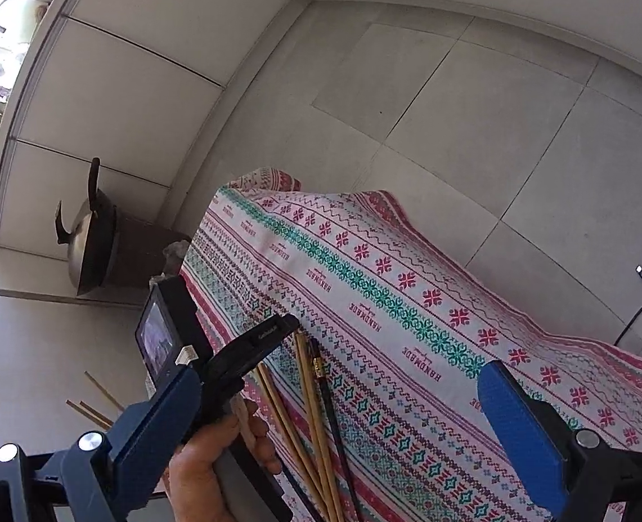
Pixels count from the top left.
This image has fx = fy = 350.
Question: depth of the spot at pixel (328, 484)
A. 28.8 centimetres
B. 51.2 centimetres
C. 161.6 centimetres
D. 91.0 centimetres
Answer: A.

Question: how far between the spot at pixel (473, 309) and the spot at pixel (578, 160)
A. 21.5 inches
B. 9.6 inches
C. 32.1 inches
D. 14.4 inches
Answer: D.

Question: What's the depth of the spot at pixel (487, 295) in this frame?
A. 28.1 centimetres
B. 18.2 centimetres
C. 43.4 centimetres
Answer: A.

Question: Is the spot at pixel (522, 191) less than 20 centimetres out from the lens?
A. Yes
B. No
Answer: B.

